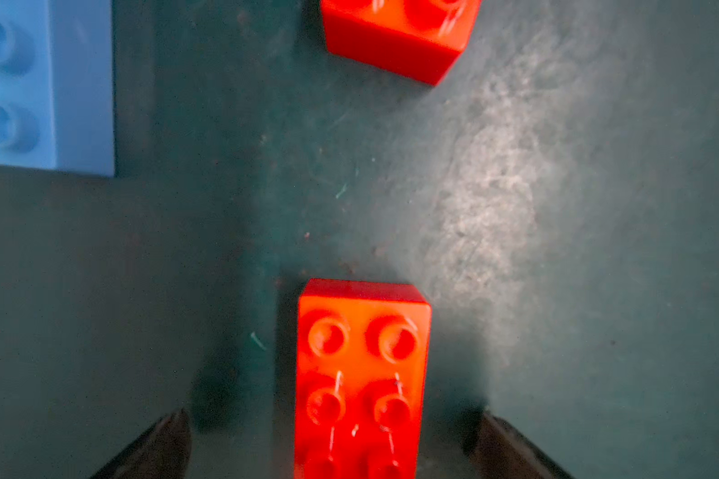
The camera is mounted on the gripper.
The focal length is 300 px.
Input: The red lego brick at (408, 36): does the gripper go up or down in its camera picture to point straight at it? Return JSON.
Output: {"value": "up"}
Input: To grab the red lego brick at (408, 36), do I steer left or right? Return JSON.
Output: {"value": "right"}
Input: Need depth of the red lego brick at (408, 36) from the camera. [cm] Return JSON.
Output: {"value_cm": 6.5}
